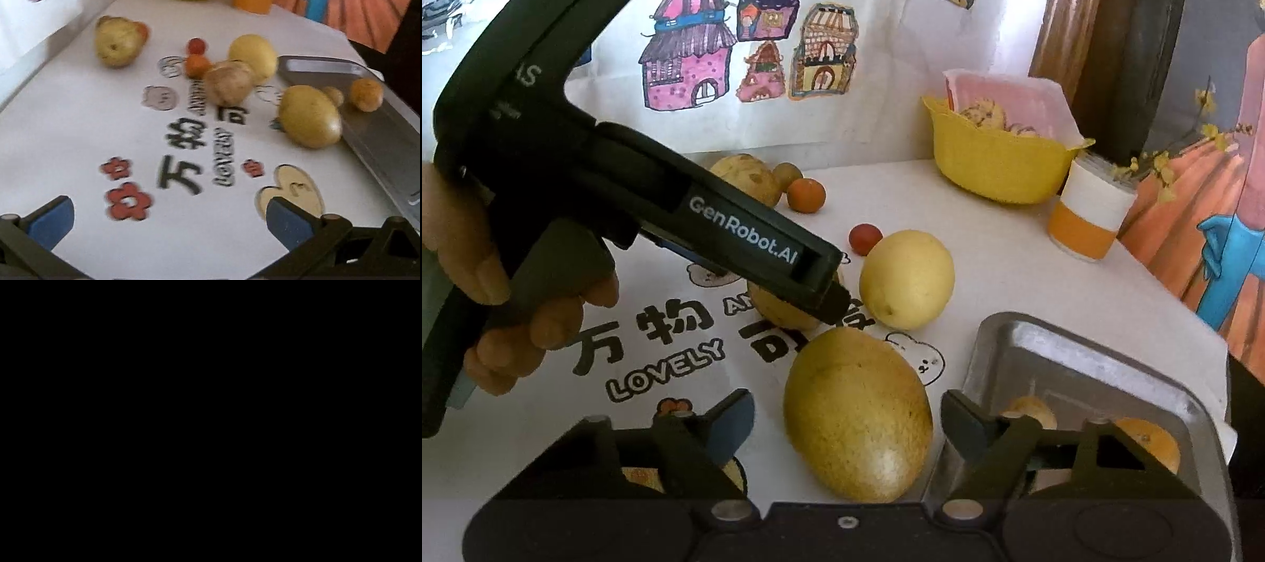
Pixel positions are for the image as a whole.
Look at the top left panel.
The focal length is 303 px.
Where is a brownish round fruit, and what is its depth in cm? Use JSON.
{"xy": [229, 82], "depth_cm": 27.0}
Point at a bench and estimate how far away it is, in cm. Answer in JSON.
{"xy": [70, 136], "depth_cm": 23.4}
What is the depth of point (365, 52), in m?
0.89
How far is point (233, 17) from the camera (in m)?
0.52
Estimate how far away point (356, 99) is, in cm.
33.4
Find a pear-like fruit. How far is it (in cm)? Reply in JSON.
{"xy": [117, 42], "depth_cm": 28.8}
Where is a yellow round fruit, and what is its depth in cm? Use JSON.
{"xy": [253, 55], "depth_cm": 31.2}
